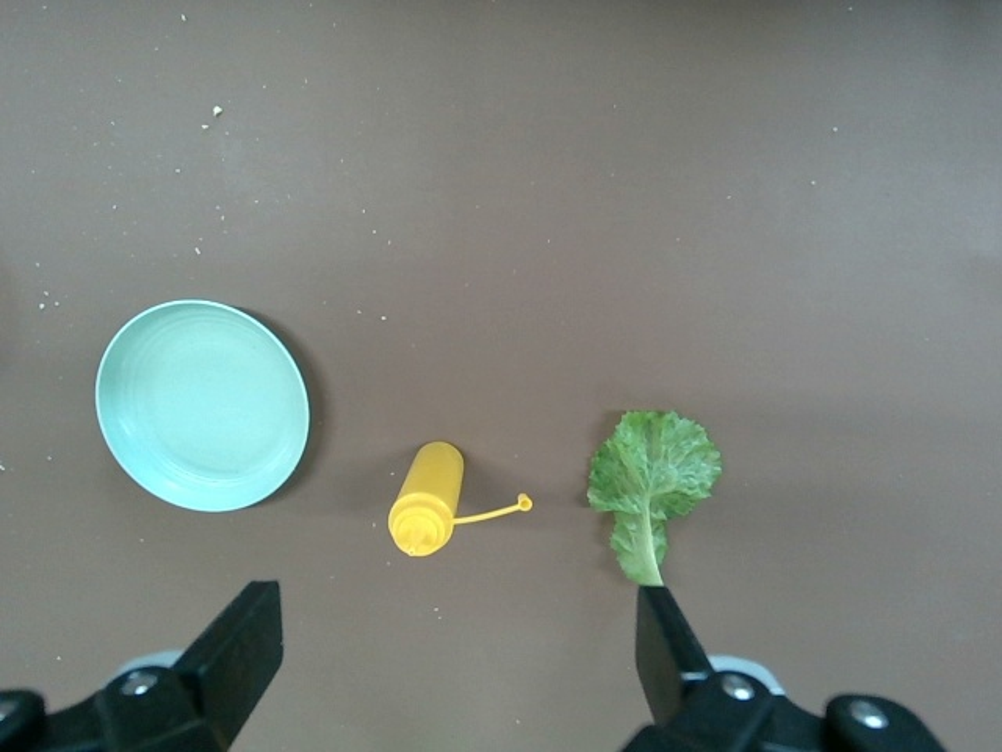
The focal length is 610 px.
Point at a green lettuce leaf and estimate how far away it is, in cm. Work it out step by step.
Position in the image: (653, 475)
Edges: (612, 549), (682, 418)
Span in the image = sqrt((682 - 612)^2 + (549 - 418)^2) = 149 px
Real span ≈ 13.9 cm
Depth = focal length * real span / span in the image = 610 * 13.9 / 149 = 56.9 cm
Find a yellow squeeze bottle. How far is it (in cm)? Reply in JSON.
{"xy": [426, 500], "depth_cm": 43.5}
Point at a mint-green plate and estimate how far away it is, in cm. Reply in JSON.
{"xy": [202, 404], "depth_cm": 57.0}
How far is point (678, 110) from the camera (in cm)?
51.2
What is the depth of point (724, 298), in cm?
54.0
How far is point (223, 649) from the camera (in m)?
0.118
